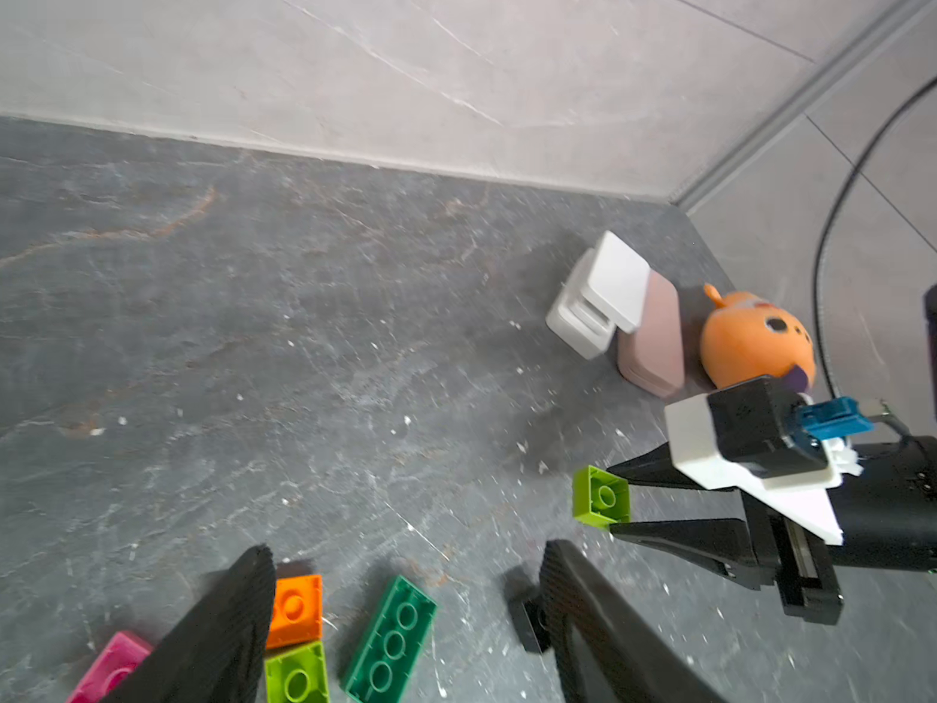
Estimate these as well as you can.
1. Identify the direction, left or right, in which the orange brick at [293, 608] must move to be horizontally centred in the picture.
A: right B: left
A
2. Would moving the gripper to the right take it toward the dark green brick at [391, 643]?
A: Yes B: No
B
